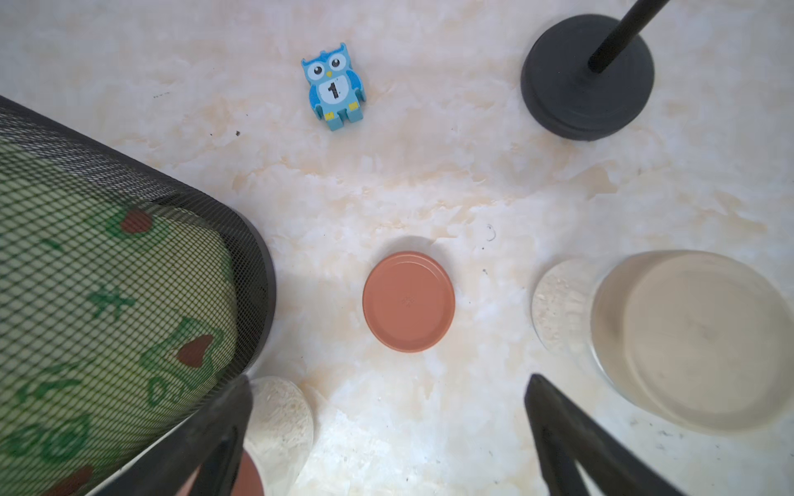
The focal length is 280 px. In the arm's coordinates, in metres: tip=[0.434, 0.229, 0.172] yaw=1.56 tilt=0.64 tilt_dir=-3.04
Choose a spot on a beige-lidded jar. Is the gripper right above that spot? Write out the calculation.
Beige-lidded jar: at (696, 339)
Spot straight below the gripper: (403, 332)
Offset right in the picture ≈ 0.143 m
Offset up in the picture ≈ 0.013 m (as if seen from straight overhead; perspective puts the point's pixel below the landing spot)
Picture right, in the arm's axes = (cos(yaw), sin(yaw)) = (cos(1.56), sin(1.56)) = (0.011, 1.000)
Picture up, in the arm's axes = (-sin(yaw), cos(yaw)) = (-1.000, 0.011)
Move = offset right * picture right + offset up * picture up = 0.143 * (0.011, 1.000) + 0.013 * (-1.000, 0.011) = (-0.011, 0.143) m
Goal = tip + move = (0.434, 0.229) + (-0.011, 0.143) = (0.423, 0.372) m
Length of the move = sqrt((-0.011)^2 + 0.143^2) = 0.143 m
Lined up (within 0.02 m)? 0.143 >= 0.02, so no
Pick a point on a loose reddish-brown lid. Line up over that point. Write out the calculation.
Loose reddish-brown lid: at (408, 300)
Spot straight below the gripper: (403, 332)
Offset right in the picture ≈ 0.005 m
Offset up in the picture ≈ 0.025 m
Picture right, in the arm's axes = (cos(yaw), sin(yaw)) = (cos(1.56), sin(1.56)) = (0.011, 1.000)
Picture up, in the arm's axes = (-sin(yaw), cos(yaw)) = (-1.000, 0.011)
Move = offset right * picture right + offset up * picture up = 0.005 * (0.011, 1.000) + 0.025 * (-1.000, 0.011) = (-0.025, 0.005) m
Goal = tip + move = (0.434, 0.229) + (-0.025, 0.005) = (0.409, 0.234) m
Length of the move = sqrt((-0.025)^2 + 0.005^2) = 0.025 m
Already lined up (within 0.02 m)? 0.025 >= 0.02, so no
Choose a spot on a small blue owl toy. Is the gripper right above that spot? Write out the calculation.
Small blue owl toy: at (337, 88)
Spot straight below the gripper: (403, 332)
Offset right in the picture ≈ -0.062 m
Offset up in the picture ≈ 0.210 m
Picture right, in the arm's axes = (cos(yaw), sin(yaw)) = (cos(1.56), sin(1.56)) = (0.011, 1.000)
Picture up, in the arm's axes = (-sin(yaw), cos(yaw)) = (-1.000, 0.011)
Move = offset right * picture right + offset up * picture up = -0.062 * (0.011, 1.000) + 0.210 * (-1.000, 0.011) = (-0.211, -0.060) m
Goal = tip + move = (0.434, 0.229) + (-0.211, -0.060) = (0.223, 0.169) m
Length of the move = sqrt((-0.211)^2 + (-0.060)^2) = 0.219 m
Lined up (within 0.02 m)? 0.219 >= 0.02, so no
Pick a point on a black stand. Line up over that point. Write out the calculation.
Black stand: at (587, 77)
Spot straight below the gripper: (403, 332)
Offset right in the picture ≈ 0.169 m
Offset up in the picture ≈ 0.213 m
Picture right, in the arm's axes = (cos(yaw), sin(yaw)) = (cos(1.56), sin(1.56)) = (0.011, 1.000)
Picture up, in the arm's axes = (-sin(yaw), cos(yaw)) = (-1.000, 0.011)
Move = offset right * picture right + offset up * picture up = 0.169 * (0.011, 1.000) + 0.213 * (-1.000, 0.011) = (-0.211, 0.171) m
Goal = tip + move = (0.434, 0.229) + (-0.211, 0.171) = (0.223, 0.400) m
Length of the move = sqrt((-0.211)^2 + 0.171^2) = 0.272 m
Already lined up (within 0.02 m)? 0.272 >= 0.02, so no
